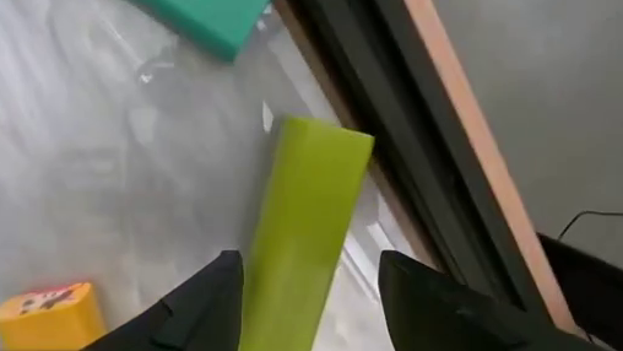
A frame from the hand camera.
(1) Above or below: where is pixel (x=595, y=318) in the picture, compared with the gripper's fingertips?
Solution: Pixel (x=595, y=318) appears below the gripper's fingertips in the picture.
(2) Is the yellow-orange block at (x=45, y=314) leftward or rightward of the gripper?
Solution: Left.
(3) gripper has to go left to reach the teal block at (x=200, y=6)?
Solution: Yes.
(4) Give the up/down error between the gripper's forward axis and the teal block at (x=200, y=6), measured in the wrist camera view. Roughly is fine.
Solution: Up by 66 millimeters.
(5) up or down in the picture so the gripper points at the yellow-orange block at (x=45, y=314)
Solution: Down.
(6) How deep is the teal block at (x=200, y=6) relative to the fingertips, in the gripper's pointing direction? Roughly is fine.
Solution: About 10 millimeters.
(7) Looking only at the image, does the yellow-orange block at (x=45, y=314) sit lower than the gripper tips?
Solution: Yes.
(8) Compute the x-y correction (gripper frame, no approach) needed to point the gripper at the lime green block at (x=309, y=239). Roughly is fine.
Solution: Left by 1 millimeter, up by 9 millimeters.
